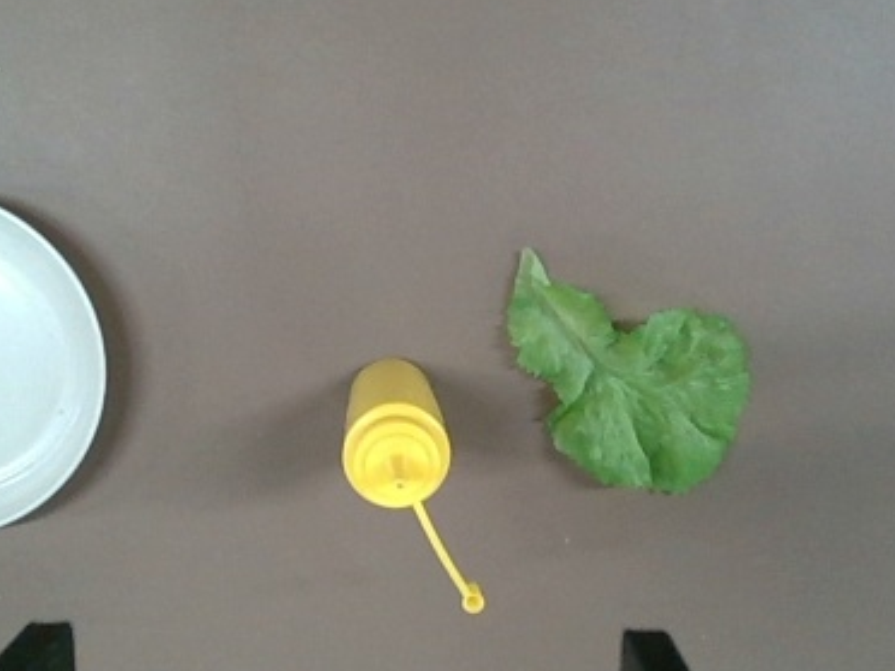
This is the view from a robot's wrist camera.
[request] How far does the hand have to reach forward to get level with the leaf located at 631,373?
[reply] 37.5 centimeters.
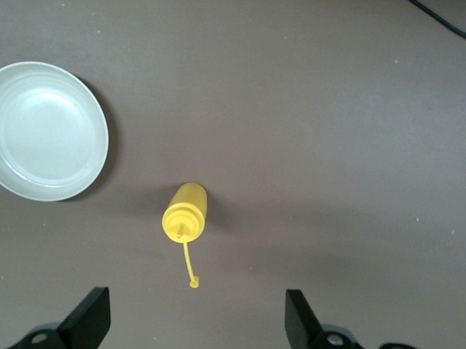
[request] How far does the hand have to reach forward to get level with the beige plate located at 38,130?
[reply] 30.0 centimeters.
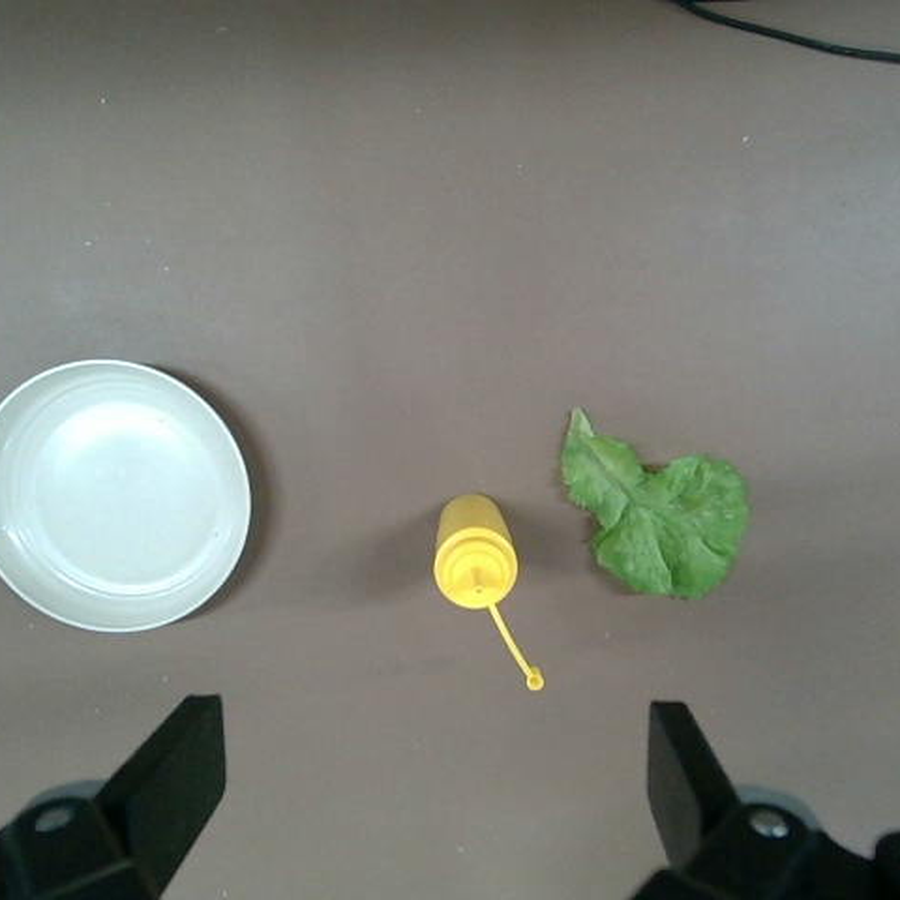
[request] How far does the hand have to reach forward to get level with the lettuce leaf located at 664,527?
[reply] 37.9 centimeters.
